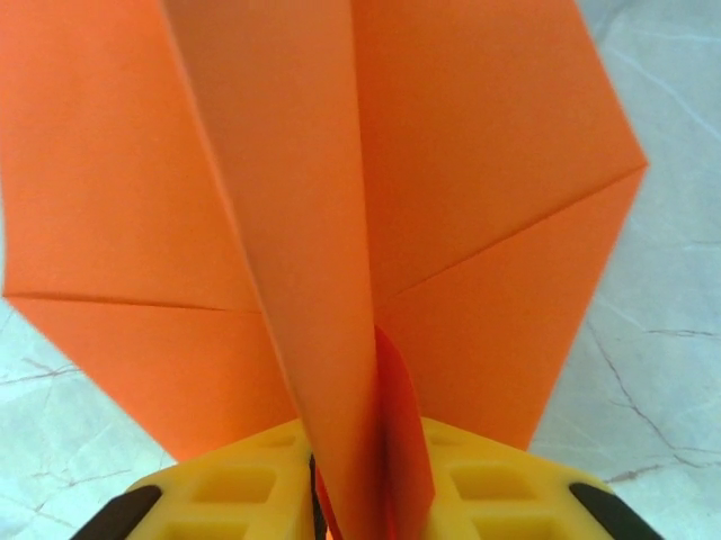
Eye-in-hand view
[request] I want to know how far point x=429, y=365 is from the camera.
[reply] roughly 8.8 cm
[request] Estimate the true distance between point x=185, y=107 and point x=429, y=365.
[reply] roughly 6.8 cm
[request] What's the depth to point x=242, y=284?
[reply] roughly 8.8 cm
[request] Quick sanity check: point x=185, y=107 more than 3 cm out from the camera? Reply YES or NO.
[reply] YES
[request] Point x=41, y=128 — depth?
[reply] roughly 8.5 cm
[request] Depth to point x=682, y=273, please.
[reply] roughly 7.9 cm
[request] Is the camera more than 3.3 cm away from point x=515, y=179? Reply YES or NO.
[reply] YES
